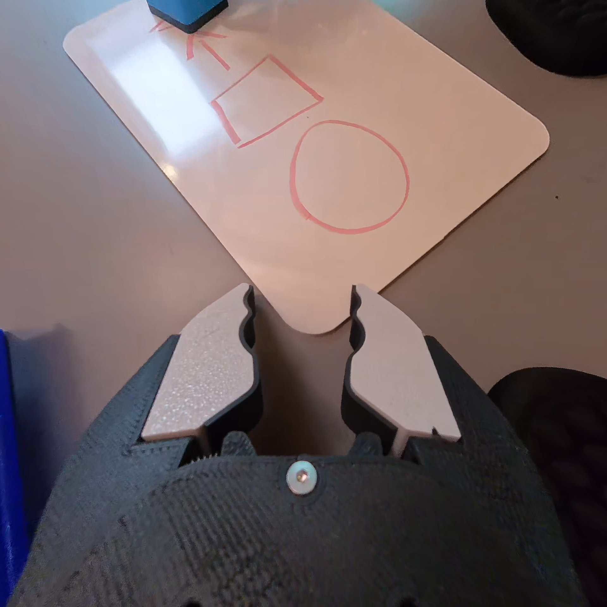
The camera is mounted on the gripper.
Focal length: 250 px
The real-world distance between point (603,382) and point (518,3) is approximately 0.282m.
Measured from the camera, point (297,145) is 0.178m away.
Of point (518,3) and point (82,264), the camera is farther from point (518,3).
